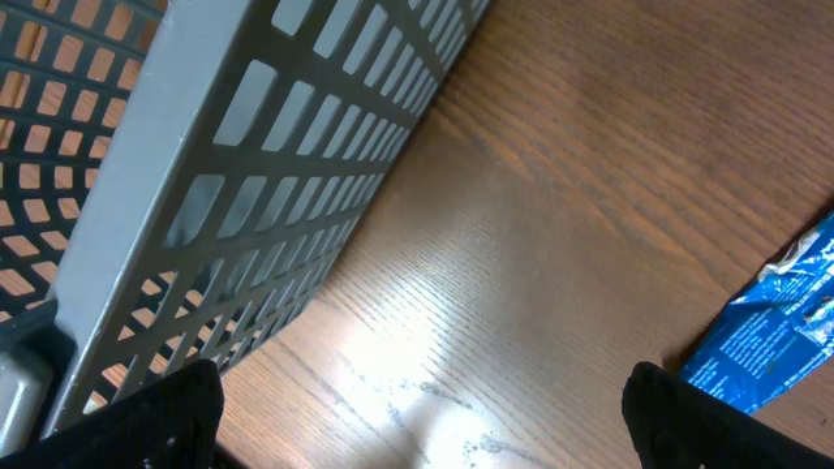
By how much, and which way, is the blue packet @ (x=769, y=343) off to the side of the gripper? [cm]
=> Lining my fingers up with the blue packet @ (x=769, y=343) takes a sideways move of 22.9 cm to the right.
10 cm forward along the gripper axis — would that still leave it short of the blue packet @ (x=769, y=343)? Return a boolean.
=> True
